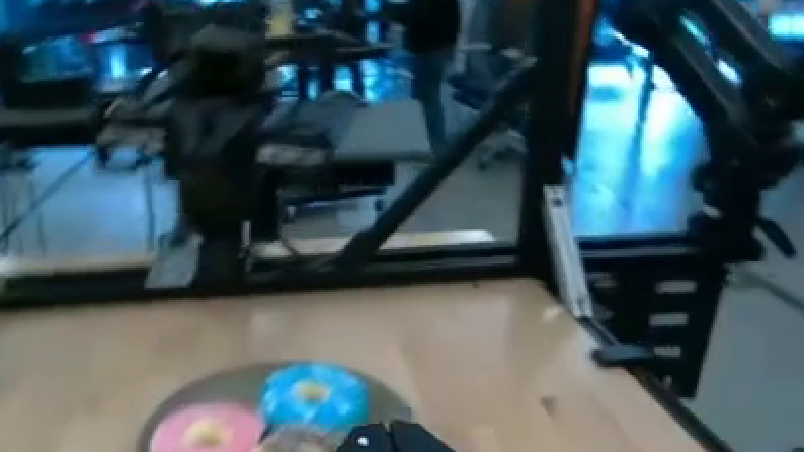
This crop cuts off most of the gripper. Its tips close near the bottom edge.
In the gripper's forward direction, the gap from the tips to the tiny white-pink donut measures 30.6 cm.
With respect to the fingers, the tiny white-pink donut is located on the left.
